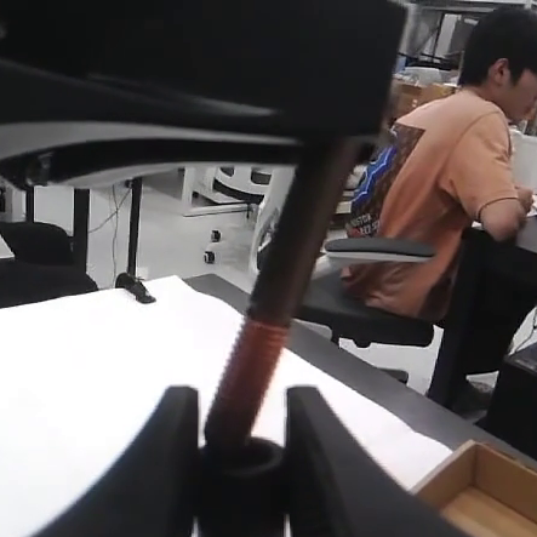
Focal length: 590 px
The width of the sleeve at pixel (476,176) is 20 centimetres.
